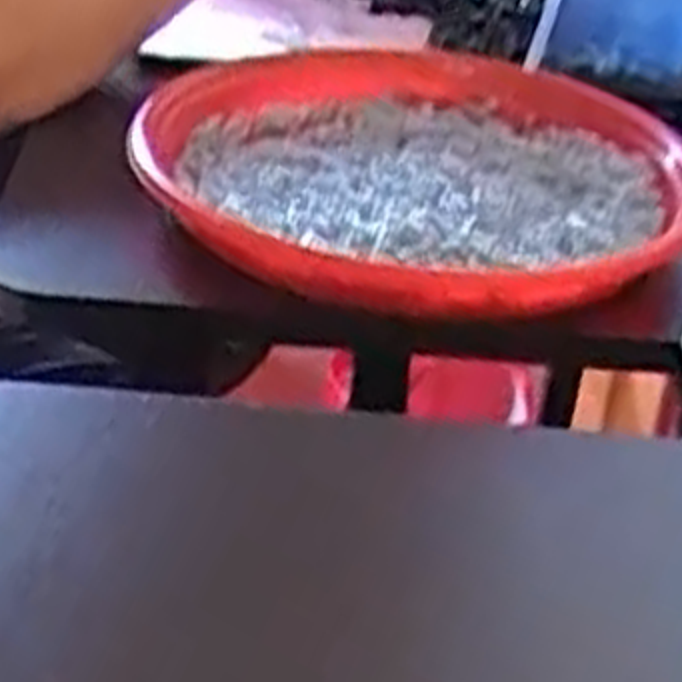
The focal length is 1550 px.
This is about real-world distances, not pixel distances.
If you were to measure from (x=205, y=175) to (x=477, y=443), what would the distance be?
206 mm

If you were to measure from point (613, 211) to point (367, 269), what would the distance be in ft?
0.456

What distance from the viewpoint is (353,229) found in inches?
24.33

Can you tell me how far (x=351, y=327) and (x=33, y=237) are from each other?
0.130 m

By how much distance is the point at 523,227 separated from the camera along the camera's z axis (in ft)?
2.118

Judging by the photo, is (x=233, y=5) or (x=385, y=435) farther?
(x=233, y=5)

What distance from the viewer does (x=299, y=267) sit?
0.590 meters

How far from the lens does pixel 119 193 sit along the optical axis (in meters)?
0.652

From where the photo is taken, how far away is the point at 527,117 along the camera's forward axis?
2.500 feet

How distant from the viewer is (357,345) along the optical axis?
0.607 meters

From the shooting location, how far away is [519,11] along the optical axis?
34.74 inches

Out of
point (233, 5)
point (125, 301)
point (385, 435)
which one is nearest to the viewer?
point (385, 435)

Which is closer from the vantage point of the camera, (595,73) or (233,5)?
(595,73)

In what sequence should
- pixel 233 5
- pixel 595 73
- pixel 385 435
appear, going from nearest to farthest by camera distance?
pixel 385 435
pixel 595 73
pixel 233 5

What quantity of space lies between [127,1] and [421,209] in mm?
260

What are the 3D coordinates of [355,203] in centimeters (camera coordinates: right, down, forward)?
(0.5, -5.7, 63.7)

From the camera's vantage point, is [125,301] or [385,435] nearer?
[385,435]

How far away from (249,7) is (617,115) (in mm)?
277

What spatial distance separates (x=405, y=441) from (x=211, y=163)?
0.207m

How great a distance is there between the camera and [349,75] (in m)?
0.777

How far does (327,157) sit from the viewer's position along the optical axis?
689mm

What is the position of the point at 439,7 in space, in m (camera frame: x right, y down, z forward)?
(0.057, -0.196, 0.918)

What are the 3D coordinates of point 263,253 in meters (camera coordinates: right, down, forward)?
(-0.030, -0.034, 0.594)
